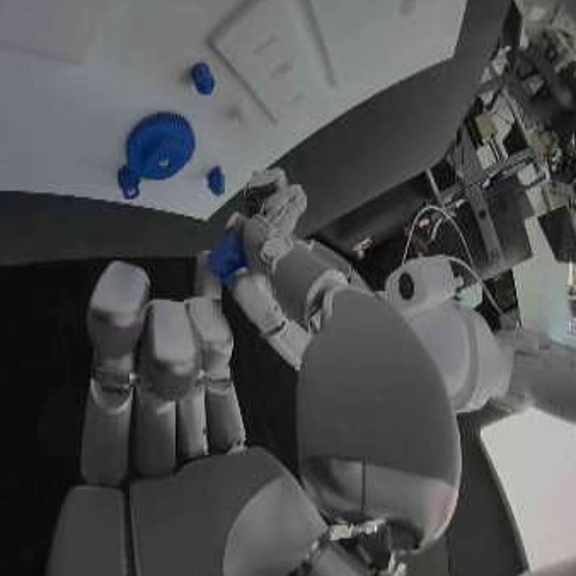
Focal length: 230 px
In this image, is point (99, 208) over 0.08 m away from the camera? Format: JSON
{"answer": true}
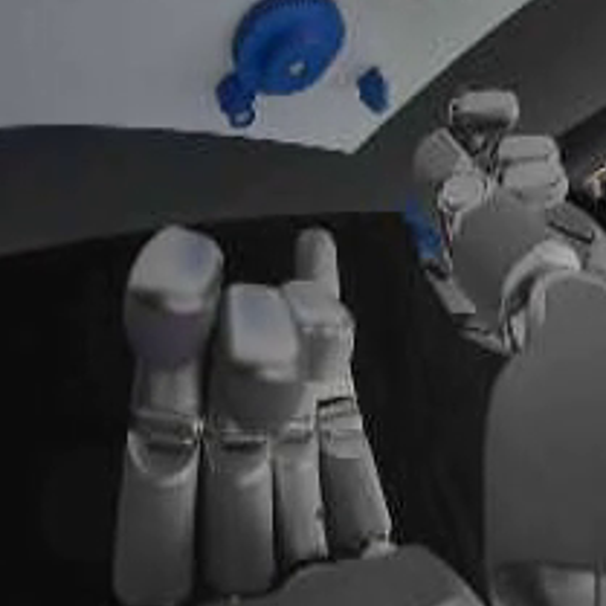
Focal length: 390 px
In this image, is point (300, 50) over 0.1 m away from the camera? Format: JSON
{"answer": true}
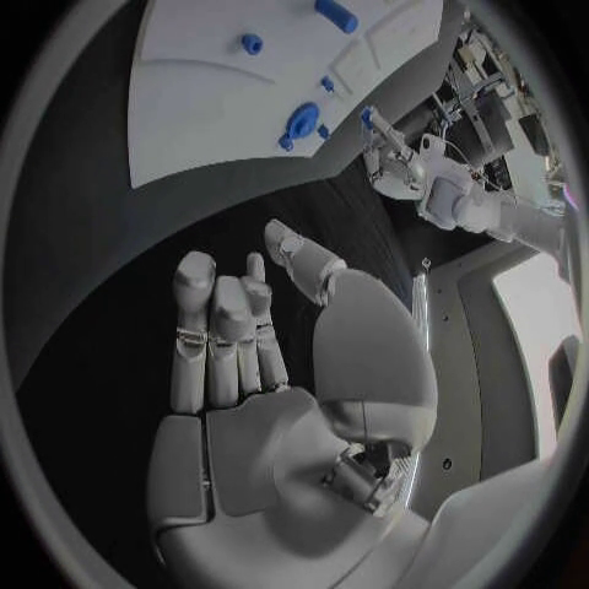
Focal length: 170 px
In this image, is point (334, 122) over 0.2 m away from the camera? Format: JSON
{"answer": true}
